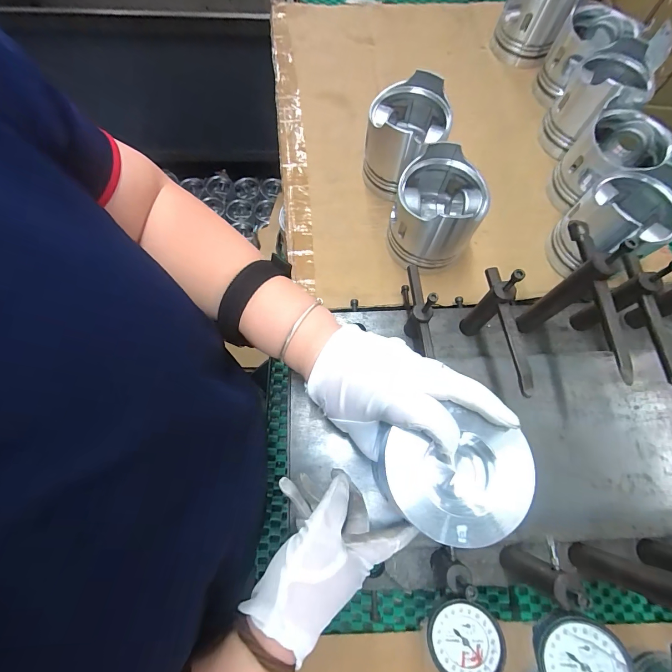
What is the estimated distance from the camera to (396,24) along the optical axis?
25.35 inches

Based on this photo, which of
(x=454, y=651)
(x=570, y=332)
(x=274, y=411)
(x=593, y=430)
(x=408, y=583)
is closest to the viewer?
(x=454, y=651)

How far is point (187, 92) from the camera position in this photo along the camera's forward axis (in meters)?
1.254

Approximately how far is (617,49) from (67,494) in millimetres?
775

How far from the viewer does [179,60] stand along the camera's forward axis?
3.801 ft

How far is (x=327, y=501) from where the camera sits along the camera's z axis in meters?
0.265

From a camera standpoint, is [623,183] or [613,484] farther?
[623,183]

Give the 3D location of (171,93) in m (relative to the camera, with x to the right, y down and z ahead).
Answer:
(-0.594, -0.879, 1.268)

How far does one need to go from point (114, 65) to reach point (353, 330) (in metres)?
1.490

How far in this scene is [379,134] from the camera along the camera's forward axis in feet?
1.414

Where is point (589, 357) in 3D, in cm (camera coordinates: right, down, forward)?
(28.9, 2.5, 38.7)

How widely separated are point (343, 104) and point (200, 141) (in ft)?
3.552

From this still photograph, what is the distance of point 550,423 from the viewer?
35.6cm

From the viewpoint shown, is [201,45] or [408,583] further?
[201,45]

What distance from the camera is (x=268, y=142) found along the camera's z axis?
4.570ft

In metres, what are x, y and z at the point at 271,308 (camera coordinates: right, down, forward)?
(-0.053, -0.022, 0.286)

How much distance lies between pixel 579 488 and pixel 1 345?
446 mm

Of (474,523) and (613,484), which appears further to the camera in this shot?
(613,484)

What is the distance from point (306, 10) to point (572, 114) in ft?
1.643

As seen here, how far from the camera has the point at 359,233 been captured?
487mm

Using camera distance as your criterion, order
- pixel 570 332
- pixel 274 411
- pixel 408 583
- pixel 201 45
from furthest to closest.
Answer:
pixel 201 45 → pixel 274 411 → pixel 570 332 → pixel 408 583

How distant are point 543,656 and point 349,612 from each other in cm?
26.2

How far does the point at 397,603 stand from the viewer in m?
0.422
